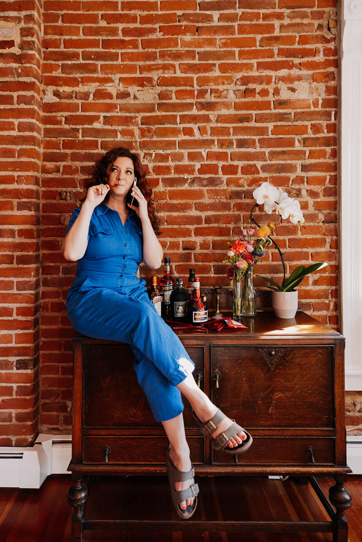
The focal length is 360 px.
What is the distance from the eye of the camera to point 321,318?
7.47 ft

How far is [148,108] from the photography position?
88.4 inches

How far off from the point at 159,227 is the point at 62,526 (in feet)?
5.46

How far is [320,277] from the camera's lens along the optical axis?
89.5 inches

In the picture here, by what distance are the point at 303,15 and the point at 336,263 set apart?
1533 mm

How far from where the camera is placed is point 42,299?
2270mm

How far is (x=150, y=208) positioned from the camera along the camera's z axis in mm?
2160

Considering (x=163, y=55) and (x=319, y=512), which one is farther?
(x=163, y=55)

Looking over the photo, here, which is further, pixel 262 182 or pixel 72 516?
pixel 262 182

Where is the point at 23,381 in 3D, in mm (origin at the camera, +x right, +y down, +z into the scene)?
(-925, 648, 2137)

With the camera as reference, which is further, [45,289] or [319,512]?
[45,289]

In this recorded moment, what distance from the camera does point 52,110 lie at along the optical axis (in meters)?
2.25

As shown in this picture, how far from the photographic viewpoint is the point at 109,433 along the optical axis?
170cm

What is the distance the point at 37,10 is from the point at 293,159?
1.76 m

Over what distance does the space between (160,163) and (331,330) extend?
1.38 m

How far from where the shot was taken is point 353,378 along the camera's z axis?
2.21 metres

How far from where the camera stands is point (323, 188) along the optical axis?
2.26 metres

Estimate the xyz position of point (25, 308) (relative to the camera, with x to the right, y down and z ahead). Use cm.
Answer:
(-91, 22, 214)

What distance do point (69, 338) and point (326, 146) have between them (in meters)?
1.99

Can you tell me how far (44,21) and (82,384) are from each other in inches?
85.3

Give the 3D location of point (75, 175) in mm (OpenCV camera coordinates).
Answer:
(-656, -593, 2262)
